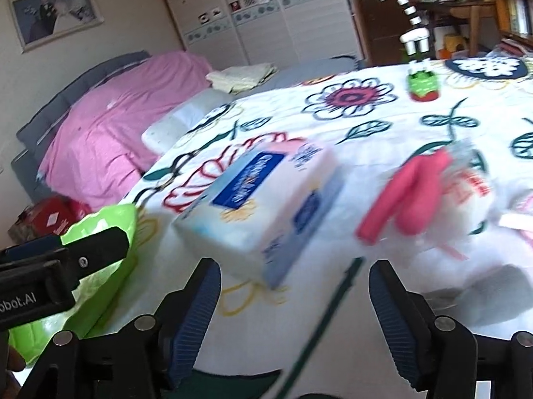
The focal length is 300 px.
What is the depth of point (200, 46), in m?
3.605
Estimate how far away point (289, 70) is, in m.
2.420
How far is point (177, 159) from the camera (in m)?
0.437
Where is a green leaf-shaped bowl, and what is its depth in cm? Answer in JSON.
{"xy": [97, 289], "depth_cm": 20.3}
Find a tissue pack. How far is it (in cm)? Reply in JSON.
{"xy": [256, 217], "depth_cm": 20.0}
